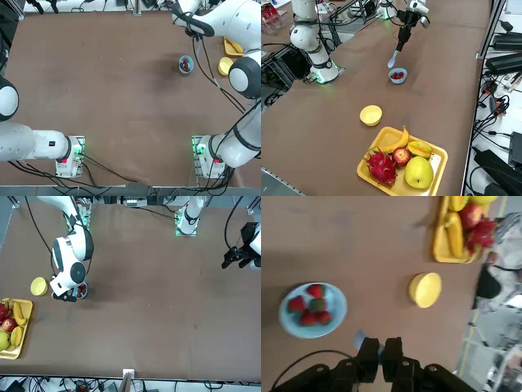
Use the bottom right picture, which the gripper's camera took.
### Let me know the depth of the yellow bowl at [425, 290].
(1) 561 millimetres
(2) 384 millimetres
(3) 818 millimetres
1

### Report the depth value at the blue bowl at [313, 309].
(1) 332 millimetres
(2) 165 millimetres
1

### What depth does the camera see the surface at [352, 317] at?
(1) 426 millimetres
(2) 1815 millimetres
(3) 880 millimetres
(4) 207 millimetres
1

